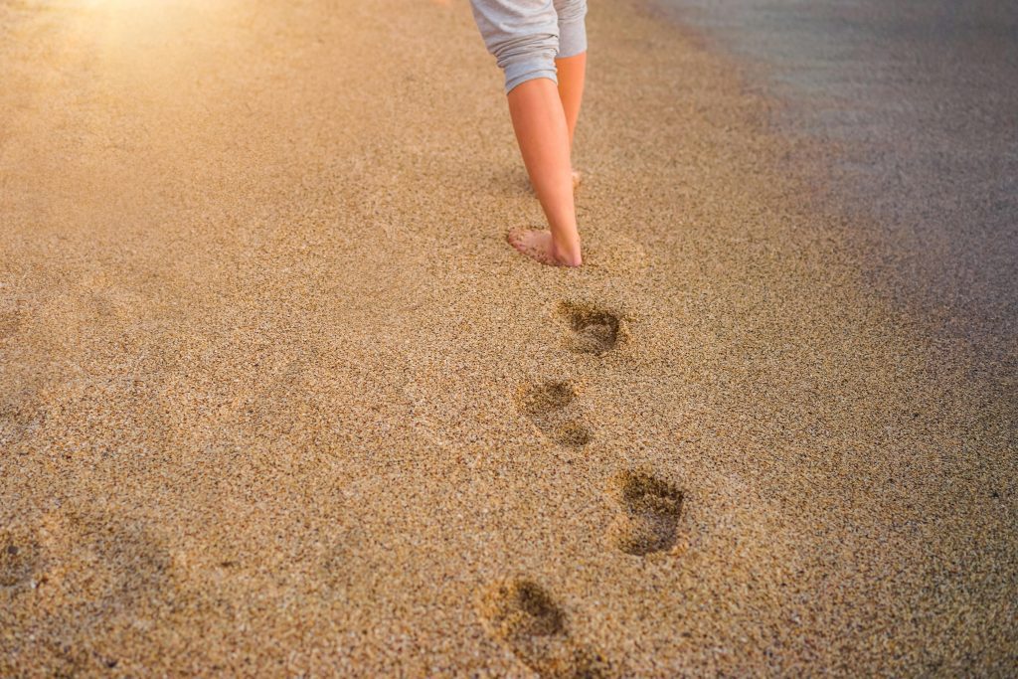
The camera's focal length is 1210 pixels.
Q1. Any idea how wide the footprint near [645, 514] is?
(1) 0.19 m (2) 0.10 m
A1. 2

